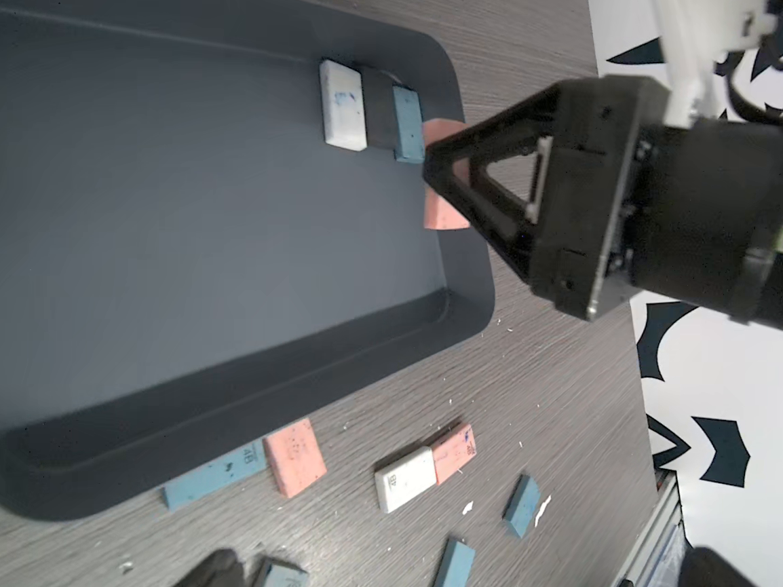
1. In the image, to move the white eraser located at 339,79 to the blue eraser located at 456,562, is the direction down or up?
down
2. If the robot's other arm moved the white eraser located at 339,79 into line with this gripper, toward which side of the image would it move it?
right
